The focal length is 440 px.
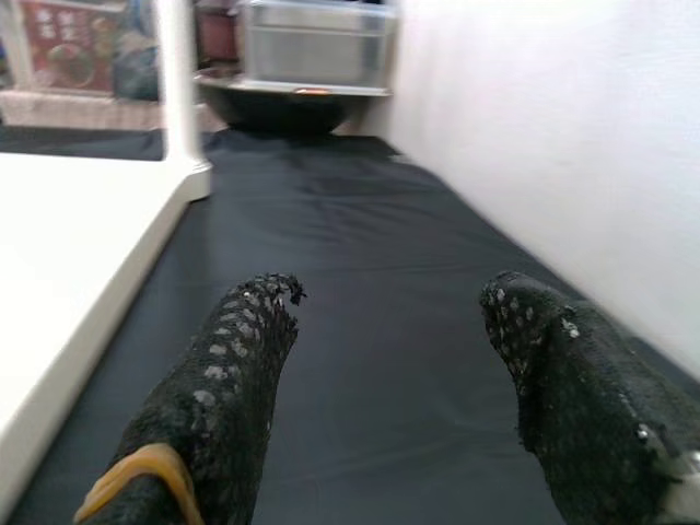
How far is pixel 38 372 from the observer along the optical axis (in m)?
0.242

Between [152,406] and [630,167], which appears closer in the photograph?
[152,406]

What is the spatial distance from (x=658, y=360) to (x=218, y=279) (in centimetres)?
38.5

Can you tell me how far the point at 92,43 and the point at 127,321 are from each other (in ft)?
3.398

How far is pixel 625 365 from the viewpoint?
64 mm

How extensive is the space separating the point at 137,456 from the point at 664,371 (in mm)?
423

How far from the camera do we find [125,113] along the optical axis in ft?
3.714

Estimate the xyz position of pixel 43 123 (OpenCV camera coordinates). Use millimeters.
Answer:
(-765, -330, 1103)

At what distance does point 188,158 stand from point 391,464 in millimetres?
457

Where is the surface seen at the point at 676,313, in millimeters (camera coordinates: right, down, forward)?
(274, 48, 378)

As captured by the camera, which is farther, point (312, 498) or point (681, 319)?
point (681, 319)

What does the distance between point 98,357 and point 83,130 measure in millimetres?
743

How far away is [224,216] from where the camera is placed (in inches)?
21.21

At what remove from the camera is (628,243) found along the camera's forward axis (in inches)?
16.65

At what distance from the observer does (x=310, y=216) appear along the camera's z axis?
0.570 metres

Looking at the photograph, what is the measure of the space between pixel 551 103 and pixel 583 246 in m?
0.173

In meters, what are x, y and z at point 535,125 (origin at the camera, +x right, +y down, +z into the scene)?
(0.224, -0.161, 0.547)

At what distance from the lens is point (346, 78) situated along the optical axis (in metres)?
0.894

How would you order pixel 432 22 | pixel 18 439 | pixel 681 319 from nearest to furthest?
1. pixel 18 439
2. pixel 681 319
3. pixel 432 22

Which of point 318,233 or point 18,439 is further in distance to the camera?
point 318,233

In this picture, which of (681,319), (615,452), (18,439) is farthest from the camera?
(681,319)

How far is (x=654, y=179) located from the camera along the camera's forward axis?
1.309 ft

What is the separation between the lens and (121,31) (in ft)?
3.522
